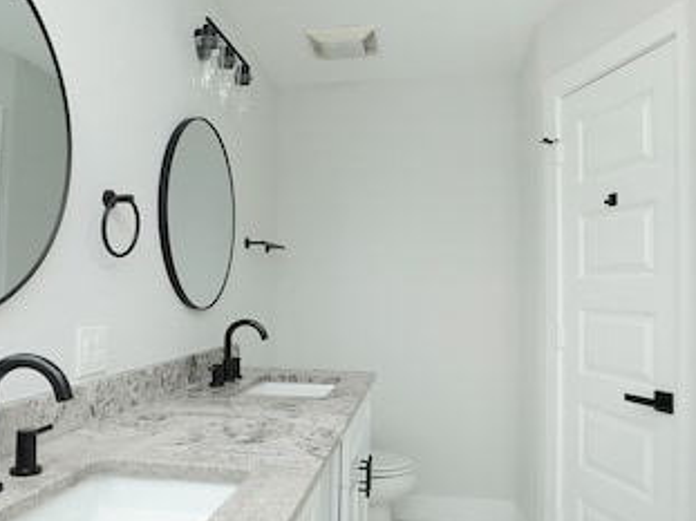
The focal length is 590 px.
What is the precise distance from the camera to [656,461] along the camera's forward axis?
197 centimetres

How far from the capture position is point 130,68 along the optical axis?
1.64m

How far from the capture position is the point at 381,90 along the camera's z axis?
338cm

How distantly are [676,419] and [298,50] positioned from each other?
220cm

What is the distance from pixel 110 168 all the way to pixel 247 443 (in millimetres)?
814

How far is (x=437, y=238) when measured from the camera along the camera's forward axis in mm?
3299

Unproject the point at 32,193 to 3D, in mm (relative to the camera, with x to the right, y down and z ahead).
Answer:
(-656, -138, 1172)

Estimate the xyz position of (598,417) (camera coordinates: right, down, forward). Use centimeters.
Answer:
(90, 58, 226)

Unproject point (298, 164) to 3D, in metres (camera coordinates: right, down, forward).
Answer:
(-0.30, -0.55, 3.41)

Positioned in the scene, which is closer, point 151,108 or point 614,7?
point 151,108

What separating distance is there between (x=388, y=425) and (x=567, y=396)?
1116mm

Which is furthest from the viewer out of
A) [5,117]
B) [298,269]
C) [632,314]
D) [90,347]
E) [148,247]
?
[298,269]

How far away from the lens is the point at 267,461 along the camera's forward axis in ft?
3.55

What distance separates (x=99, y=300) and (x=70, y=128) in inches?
17.0

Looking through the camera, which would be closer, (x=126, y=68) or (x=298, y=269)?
(x=126, y=68)

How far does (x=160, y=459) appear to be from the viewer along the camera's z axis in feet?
3.48

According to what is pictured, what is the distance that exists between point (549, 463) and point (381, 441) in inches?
39.8

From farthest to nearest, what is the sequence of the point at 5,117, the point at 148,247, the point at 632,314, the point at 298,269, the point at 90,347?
the point at 298,269 > the point at 632,314 > the point at 148,247 > the point at 90,347 > the point at 5,117

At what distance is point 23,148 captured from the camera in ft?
3.77

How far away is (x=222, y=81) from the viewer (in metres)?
2.20

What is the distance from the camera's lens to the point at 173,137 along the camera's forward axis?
6.23ft

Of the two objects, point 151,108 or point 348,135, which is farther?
point 348,135

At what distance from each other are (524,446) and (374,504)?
83cm
